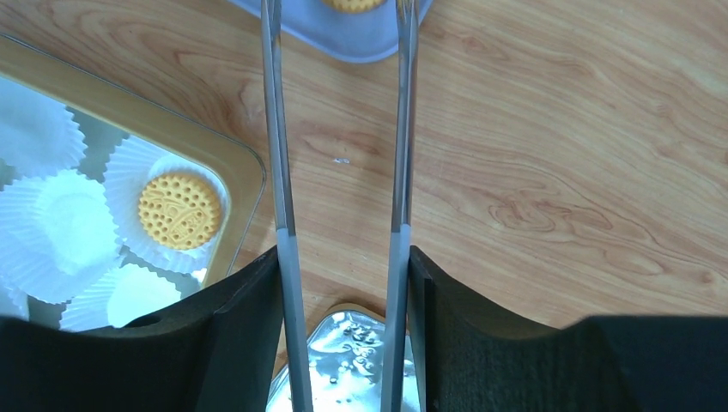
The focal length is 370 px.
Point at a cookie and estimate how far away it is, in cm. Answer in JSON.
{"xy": [180, 208], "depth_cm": 21.9}
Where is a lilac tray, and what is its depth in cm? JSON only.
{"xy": [357, 38], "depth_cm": 20.2}
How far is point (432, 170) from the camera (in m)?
0.229
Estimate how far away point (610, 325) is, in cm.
3.3
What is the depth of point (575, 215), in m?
0.237
